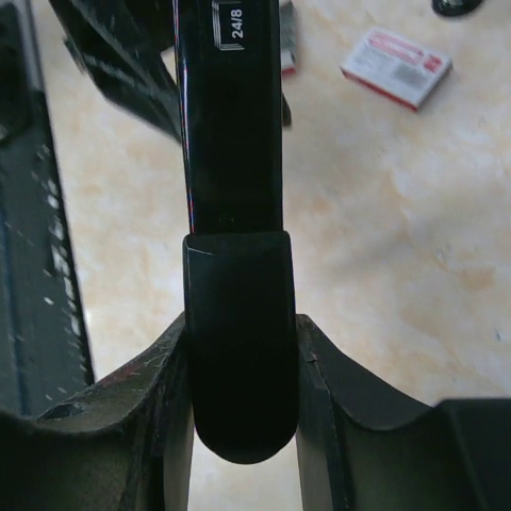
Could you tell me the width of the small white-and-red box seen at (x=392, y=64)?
~0.043 m
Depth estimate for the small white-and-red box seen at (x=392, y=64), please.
~0.324 m
